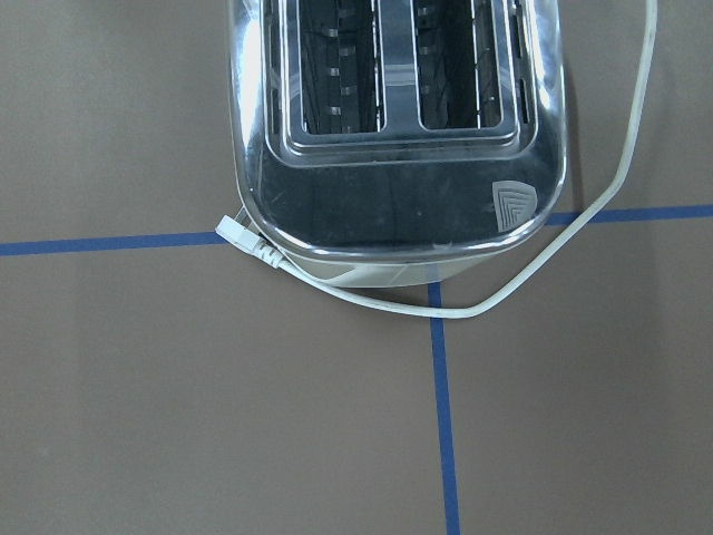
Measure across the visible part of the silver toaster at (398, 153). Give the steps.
True size: about 15.0 cm
Endpoints: (234, 153), (566, 153)
Apparent size = 566 - 234 = 332 px
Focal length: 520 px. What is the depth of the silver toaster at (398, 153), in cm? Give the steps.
Depth = focal length * true size / apparent size = 520 * 15.0 / 332 = 23.5 cm
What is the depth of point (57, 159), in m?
0.421
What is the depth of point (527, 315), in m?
0.407
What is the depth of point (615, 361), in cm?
40.2
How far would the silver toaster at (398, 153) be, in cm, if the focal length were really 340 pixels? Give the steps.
Depth = focal length * true size / apparent size = 340 * 15.0 / 332 = 15.4 cm
